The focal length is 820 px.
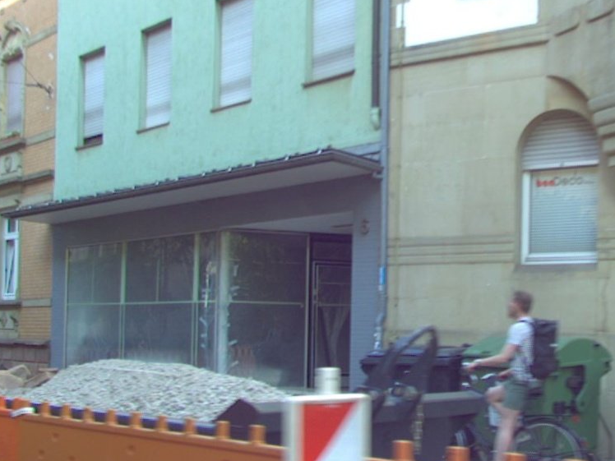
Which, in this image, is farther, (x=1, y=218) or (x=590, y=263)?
(x=1, y=218)

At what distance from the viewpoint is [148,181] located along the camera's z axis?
1509 cm

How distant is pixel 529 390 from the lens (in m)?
7.52

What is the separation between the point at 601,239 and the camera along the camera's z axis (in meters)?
9.75

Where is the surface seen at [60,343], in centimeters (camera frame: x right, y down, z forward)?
(-504, 229, 1693)

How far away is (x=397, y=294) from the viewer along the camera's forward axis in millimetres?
10707

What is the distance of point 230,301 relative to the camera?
13.4 m

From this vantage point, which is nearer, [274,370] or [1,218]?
[274,370]

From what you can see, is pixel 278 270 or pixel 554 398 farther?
pixel 278 270

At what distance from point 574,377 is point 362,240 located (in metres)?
6.41

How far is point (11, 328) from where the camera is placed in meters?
18.2

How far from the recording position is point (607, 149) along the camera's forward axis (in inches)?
356

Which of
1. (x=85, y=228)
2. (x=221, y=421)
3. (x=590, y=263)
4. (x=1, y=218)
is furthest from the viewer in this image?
(x=1, y=218)

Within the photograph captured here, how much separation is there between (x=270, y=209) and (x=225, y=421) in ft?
22.7

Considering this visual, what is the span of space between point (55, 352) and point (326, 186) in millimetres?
8256

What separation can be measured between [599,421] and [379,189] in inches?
168

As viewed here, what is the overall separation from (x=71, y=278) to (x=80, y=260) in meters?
0.41

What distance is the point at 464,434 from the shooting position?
6.22m

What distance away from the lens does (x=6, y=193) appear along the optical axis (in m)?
18.8

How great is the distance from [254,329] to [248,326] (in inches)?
5.1

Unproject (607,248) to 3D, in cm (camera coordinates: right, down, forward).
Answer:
(346, 20, 931)

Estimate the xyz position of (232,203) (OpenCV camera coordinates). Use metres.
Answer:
(-1.18, -0.40, 13.17)

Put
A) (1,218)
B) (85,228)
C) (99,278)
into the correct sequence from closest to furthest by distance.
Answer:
(85,228) < (99,278) < (1,218)
